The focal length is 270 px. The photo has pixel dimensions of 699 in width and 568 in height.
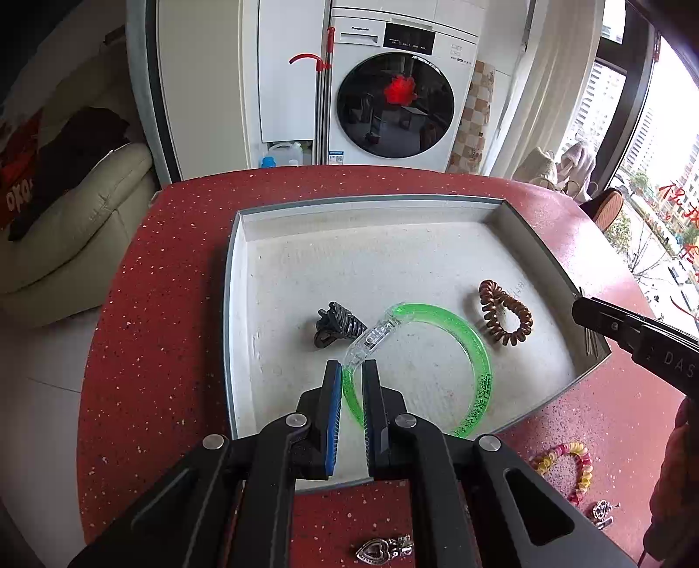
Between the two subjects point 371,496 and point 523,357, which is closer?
point 371,496

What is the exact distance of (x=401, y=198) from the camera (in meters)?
0.241

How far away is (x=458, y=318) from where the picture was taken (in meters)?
0.141

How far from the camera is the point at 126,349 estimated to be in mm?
162

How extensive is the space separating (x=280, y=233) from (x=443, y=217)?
0.169 meters

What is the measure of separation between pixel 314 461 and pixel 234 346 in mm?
110

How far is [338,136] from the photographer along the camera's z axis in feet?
3.212

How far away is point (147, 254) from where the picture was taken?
22.4cm

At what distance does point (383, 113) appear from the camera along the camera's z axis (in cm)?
90.6

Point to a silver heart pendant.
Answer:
[380, 548]

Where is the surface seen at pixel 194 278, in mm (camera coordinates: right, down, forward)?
(-141, -19, 211)

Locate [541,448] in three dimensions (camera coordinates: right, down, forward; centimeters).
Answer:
(14.1, 11.2, 14.2)

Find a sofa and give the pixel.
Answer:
(65, 236)

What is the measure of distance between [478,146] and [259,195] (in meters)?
1.256

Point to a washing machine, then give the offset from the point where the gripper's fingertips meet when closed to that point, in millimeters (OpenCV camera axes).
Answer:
(393,100), offset (163, -830, 729)

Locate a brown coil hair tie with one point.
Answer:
(506, 312)

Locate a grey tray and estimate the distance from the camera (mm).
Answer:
(236, 279), 182 mm

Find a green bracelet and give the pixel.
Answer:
(478, 349)

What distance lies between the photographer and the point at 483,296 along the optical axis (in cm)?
19.6

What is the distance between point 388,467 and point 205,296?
19.7 centimetres

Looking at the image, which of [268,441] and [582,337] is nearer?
[268,441]

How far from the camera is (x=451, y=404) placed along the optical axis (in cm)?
16.0

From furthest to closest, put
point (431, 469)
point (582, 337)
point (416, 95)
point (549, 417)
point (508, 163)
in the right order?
point (508, 163), point (416, 95), point (582, 337), point (549, 417), point (431, 469)
